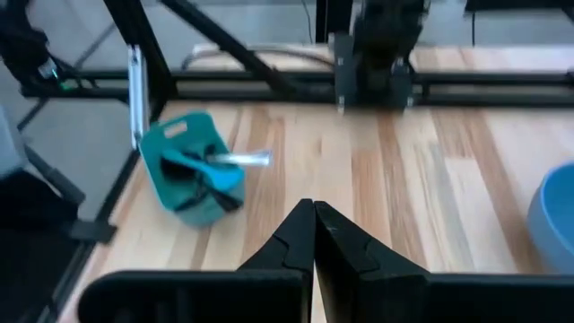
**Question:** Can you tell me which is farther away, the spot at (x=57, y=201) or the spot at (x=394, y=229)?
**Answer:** spot at (x=57, y=201)

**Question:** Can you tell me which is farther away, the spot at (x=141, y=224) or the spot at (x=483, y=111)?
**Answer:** spot at (x=483, y=111)

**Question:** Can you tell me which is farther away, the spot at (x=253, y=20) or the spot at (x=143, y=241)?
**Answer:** spot at (x=253, y=20)

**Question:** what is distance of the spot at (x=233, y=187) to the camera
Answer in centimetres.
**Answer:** 34.4

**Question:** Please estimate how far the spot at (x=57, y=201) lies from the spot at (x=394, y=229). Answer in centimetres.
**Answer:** 83.3

